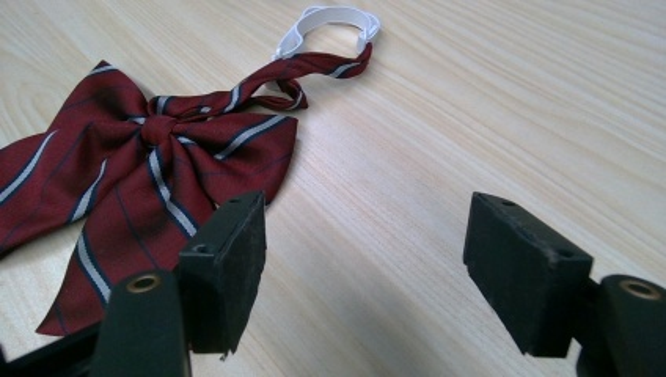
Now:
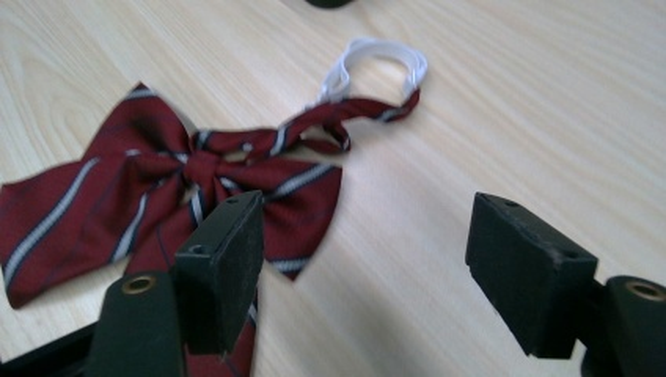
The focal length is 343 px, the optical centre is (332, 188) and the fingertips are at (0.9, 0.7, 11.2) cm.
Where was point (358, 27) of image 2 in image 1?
out of view
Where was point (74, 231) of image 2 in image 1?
[35, 195]
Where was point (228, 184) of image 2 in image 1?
[185, 141]
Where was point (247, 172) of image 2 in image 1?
[202, 128]
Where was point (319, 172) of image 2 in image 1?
[273, 122]
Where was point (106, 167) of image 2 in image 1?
[67, 135]
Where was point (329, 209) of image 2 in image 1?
[284, 158]
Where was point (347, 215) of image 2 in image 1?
[305, 164]
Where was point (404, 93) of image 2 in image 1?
[358, 50]
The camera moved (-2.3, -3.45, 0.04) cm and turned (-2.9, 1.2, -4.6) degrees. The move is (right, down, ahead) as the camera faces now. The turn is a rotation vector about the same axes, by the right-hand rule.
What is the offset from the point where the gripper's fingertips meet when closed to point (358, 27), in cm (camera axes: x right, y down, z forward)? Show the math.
Same point in image 1: out of view, so can't triangulate
Estimated depth ≈ 22.3 cm
Right of the camera = (x − centre x) × depth / focal length = (358 − 332) × 22.3 / 343 = 1.7 cm
Down from the camera = (y − centre y) × depth / focal length = (27 − 188) × 22.3 / 343 = -10.5 cm
From the fingertips = (right, down, depth) − fingertips = (1.7, -10.5, 22.3) − (0.9, 0.7, 11.2) = (0.8, -11.2, 11.1) cm
If I closed now, would that point be between the fingertips? no
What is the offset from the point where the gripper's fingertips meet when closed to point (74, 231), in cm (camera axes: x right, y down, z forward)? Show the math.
Same point in image 1: (35, 195)
Lens distortion: small
With the camera's turn undone = (35, 195) rotated by (2.9, -1.2, 4.6) degrees = (23, 153)
Shift in y = 153 − 231 = -78 px
Pixels from centre = 153 − 188 = -35 px
Depth = (focal length × move down − pixels from centre × move ahead) / shift = (343 × (-3.45) − (-35) × 0.04) / (-78) = (-1183.35 − (-1.4)) / (-78) = -1181.95 / (-78) = 15.2 cm
Right of the camera = (x − centre x) × depth / focal length = (74 − 332) × 15.2 / 343 = -11.4 cm
Down from the camera = (y − centre y) × depth / focal length = (231 − 188) × 15.2 / 343 = 1.9 cm
From the fingertips = (right, down, depth) − fingertips = (-11.4, 1.9, 15.2) − (0.9, 0.7, 11.2) = (-12.3, 1.2, 4.0) cm
If I closed now, would that point be between the fingertips? no
